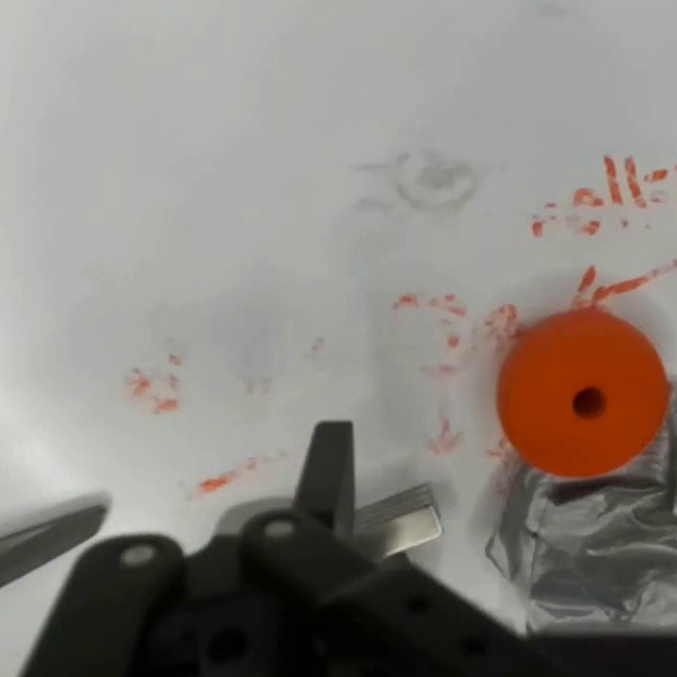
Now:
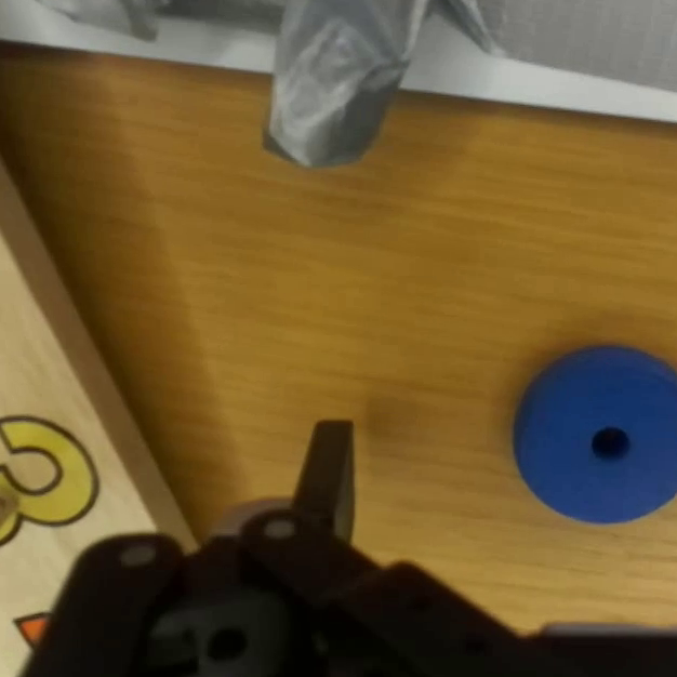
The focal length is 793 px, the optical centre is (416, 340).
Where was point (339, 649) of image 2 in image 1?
on the gripper
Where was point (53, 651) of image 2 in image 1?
on the gripper
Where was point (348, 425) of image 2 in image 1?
on the gripper
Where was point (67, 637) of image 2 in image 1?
on the gripper
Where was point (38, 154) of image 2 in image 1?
out of view
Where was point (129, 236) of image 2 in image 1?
out of view
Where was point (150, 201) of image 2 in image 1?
out of view
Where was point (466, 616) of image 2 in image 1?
on the gripper
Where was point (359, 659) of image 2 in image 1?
on the gripper
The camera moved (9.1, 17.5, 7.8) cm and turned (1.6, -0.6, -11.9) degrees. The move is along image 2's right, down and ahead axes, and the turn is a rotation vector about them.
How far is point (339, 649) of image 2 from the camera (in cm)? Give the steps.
Match in image 1: it moves with the camera, so can't triangulate
Estimated depth: about 9.3 cm
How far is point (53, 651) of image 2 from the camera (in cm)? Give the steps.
Match in image 1: it moves with the camera, so can't triangulate
Estimated depth: about 9.0 cm
